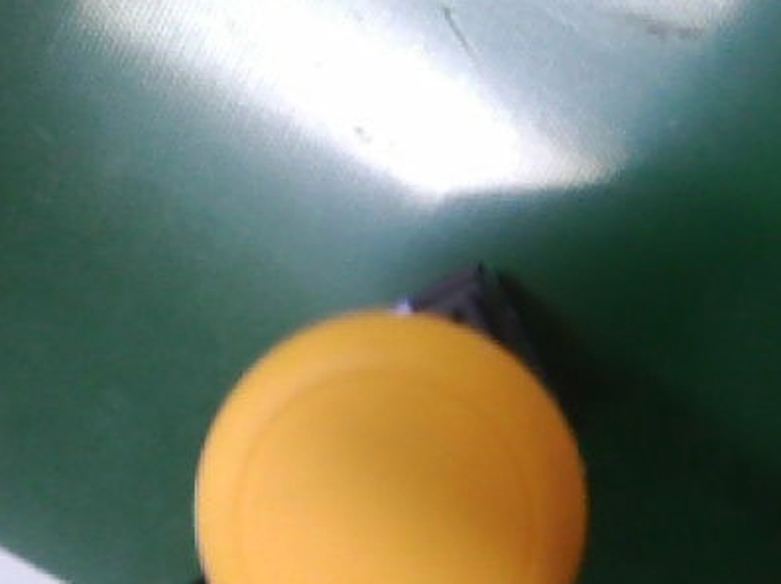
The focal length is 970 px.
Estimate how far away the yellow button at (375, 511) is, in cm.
8.5
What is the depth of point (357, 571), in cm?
8.0
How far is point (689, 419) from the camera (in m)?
0.17
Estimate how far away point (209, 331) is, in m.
0.17
